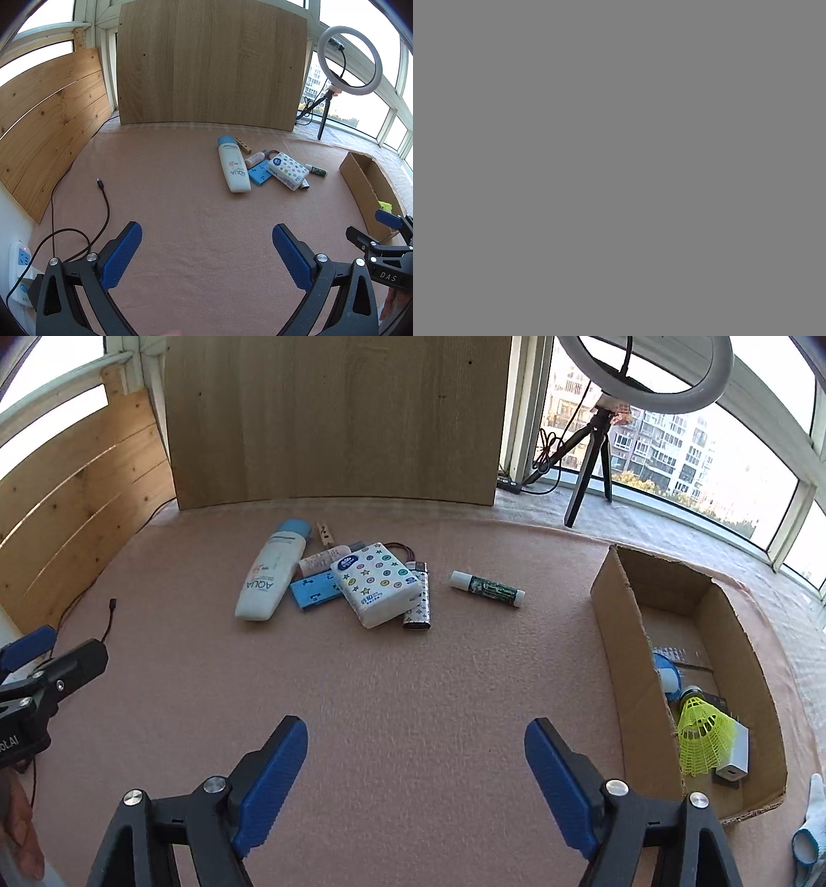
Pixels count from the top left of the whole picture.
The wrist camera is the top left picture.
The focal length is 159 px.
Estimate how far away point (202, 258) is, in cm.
18.9
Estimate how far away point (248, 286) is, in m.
0.16
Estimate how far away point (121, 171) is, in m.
0.29
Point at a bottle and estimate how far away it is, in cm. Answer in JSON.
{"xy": [234, 168], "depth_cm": 27.6}
